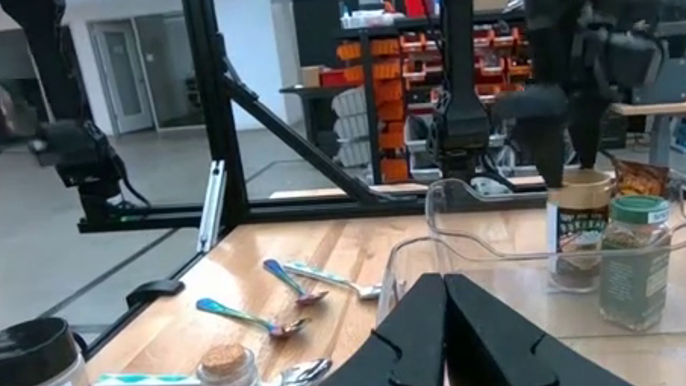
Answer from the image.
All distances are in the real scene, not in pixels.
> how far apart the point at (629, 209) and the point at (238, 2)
It comes to 500.1 cm.
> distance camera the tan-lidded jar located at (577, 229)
It's 44.2 cm away.
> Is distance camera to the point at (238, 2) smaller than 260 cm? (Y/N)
N
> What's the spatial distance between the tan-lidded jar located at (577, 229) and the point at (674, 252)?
The distance is about 8.9 cm.
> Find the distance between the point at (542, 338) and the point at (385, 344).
The distance is about 2.3 cm.
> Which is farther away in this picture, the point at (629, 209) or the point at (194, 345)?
The point at (194, 345), by depth.
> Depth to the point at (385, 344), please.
Roughly 7.0 cm from the viewpoint.
